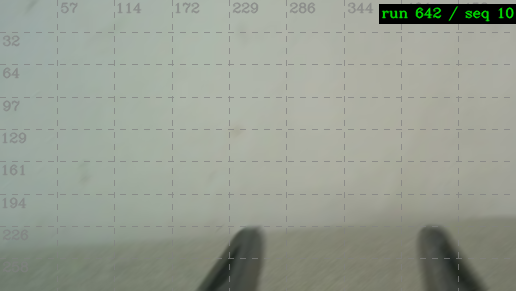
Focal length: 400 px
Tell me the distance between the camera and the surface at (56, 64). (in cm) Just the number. 32.6
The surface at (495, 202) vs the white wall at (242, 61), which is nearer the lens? white wall at (242, 61)
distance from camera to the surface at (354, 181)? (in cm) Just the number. 45.3
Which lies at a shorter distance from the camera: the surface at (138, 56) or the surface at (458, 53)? surface at (138, 56)
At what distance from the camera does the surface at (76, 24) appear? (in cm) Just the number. 31.9
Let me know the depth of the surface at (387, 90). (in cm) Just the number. 42.0
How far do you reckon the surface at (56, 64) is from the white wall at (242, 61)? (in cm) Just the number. 13.4
